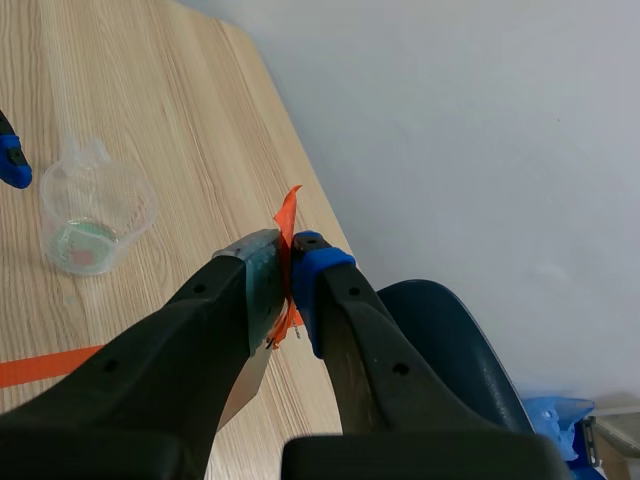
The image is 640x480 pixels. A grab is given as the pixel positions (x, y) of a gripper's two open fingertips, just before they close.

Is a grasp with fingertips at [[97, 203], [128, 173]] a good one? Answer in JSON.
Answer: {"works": true}

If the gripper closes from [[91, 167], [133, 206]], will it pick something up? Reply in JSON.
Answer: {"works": false, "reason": "too_narrow"}

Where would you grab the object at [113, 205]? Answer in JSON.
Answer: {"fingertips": [[35, 172], [85, 201]]}

